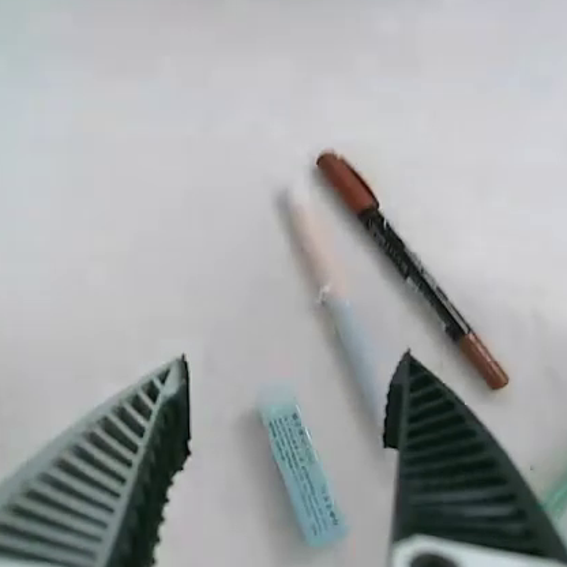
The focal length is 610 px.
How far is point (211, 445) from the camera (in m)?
0.29
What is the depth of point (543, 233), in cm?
32.1
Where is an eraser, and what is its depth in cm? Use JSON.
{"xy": [320, 517], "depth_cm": 25.3}
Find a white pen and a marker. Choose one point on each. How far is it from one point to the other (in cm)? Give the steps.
White pen: at (356, 350), depth ≈ 29.8 cm
Marker: at (348, 183), depth ≈ 32.7 cm
Offset in the image plane ≈ 8.5 cm
Depth offset = 32.7 − 29.8 = 2.9 cm
Straight-line distance = √(offset in the image plane² + depth offset²) = √(8.5² + 2.9²) = 9.0 cm
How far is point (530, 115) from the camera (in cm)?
35.8
